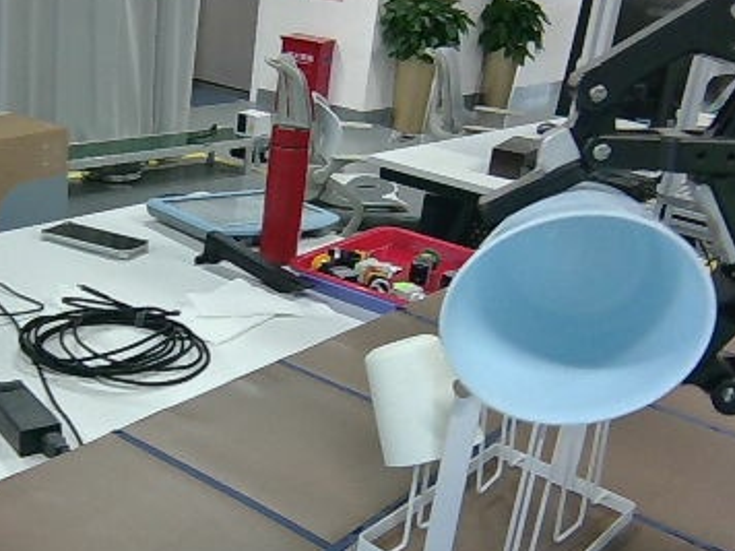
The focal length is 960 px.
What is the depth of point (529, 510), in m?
0.671
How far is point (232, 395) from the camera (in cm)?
74.7
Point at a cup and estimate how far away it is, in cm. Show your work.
Position in the image: (581, 310)
Edge pixels: (488, 240), (668, 392)
Span in the image = sqrt((668 - 488)^2 + (392 - 240)^2) = 236 px
Real span ≈ 8.4 cm
Distance = focal length * real span / span in the image = 960 * 8.4 / 236 = 34.2 cm
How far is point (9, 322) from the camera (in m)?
0.947
